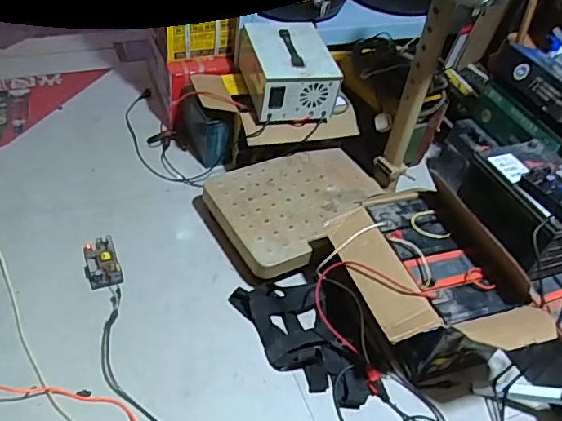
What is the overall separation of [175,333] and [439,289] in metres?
0.520

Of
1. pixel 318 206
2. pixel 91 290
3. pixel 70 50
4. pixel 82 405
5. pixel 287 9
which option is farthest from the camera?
pixel 70 50

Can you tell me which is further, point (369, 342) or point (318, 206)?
point (318, 206)

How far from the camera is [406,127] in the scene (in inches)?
49.41

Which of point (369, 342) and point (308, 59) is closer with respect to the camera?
point (369, 342)

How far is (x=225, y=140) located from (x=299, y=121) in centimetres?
20.5

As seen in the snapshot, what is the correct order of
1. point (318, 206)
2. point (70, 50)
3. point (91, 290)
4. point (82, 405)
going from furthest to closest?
point (70, 50) → point (318, 206) → point (91, 290) → point (82, 405)

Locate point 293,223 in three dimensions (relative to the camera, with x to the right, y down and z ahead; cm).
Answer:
(2.8, 3.1, 119.3)

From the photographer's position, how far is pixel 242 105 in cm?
130.5

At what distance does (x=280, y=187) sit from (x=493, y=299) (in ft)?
1.734

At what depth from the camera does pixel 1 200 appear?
124.8 cm

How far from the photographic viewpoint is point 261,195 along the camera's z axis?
1239 millimetres

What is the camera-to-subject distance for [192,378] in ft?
3.241

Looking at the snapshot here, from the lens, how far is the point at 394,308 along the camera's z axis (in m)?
0.958

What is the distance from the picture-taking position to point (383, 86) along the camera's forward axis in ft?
4.395

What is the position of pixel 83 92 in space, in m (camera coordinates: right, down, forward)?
(-0.614, -0.367, 1.592)

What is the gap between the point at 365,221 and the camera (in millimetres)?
1077

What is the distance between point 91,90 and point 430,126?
1.018 metres

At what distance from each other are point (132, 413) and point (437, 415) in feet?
1.855

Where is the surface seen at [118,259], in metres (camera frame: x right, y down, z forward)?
(-0.363, 0.109, 1.151)

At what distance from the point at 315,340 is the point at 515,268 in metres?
0.397

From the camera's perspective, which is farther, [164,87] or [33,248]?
[164,87]

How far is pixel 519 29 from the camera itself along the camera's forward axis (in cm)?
138.9
